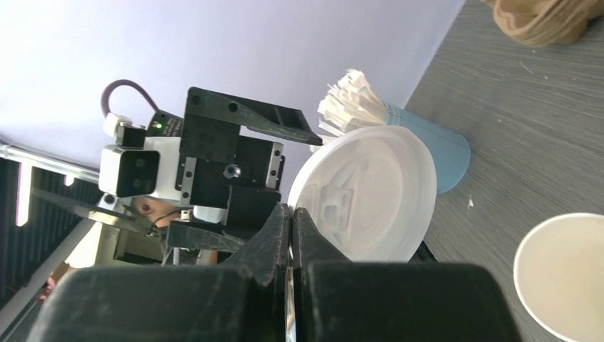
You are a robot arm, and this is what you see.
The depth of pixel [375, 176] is 6in.
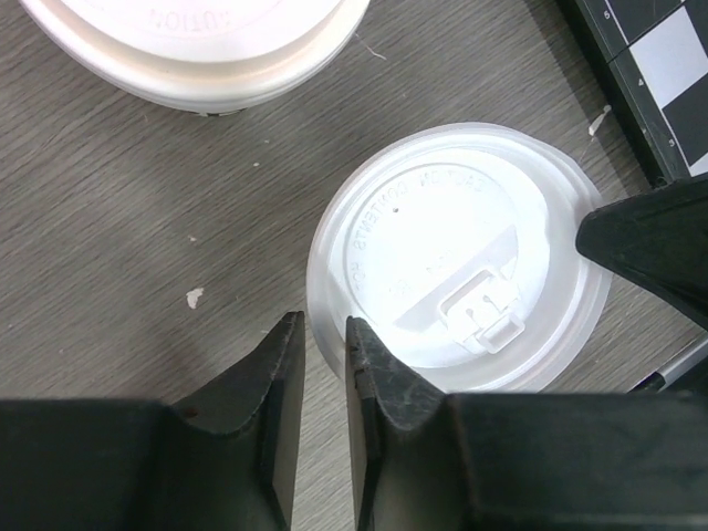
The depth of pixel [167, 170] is 8in.
